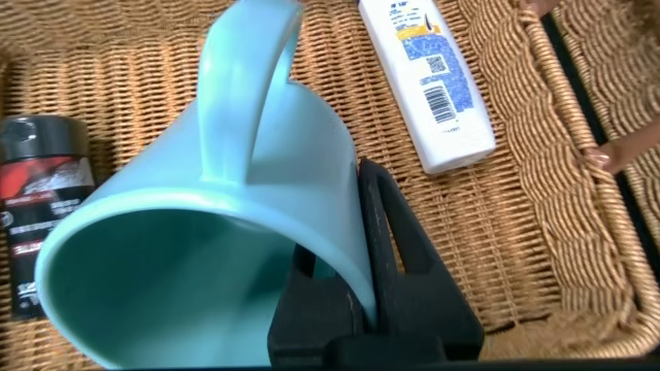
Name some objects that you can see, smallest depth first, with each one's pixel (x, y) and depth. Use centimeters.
white plastic bottle: [441, 106]; 22.3 cm
wicker basket: [540, 241]; 23.2 cm
wicker basket: [614, 46]; 24.2 cm

